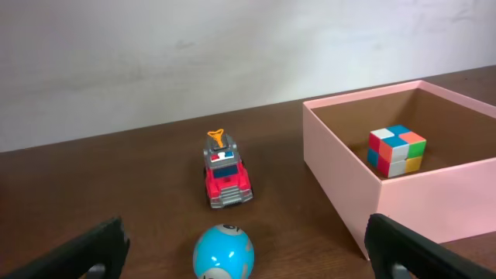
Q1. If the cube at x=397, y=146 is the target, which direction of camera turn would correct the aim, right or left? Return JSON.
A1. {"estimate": "right"}

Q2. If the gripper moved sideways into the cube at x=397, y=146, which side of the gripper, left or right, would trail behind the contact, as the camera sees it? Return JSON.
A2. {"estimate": "left"}

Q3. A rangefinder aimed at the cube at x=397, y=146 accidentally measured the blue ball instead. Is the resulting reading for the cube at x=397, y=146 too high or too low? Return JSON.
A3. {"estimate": "too low"}

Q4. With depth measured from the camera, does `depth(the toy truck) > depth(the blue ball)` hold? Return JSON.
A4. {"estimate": "yes"}

